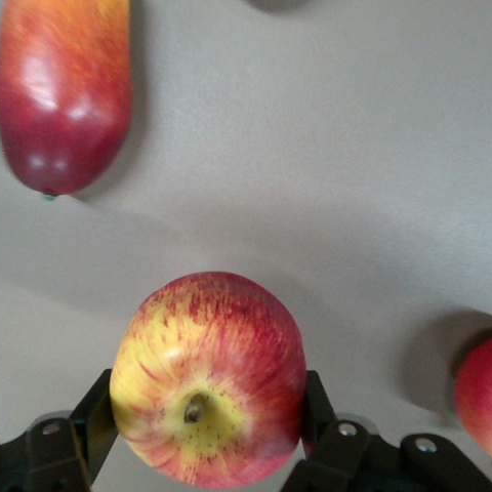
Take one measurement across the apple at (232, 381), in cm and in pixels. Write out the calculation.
Actual size ≈ 6.5 cm
Endpoints: (113, 369), (305, 389)
Size in the image = √((305 − 113)² + (389 − 369)²) = 193 px
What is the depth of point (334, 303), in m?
0.261
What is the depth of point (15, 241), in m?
0.254
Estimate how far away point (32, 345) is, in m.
0.269
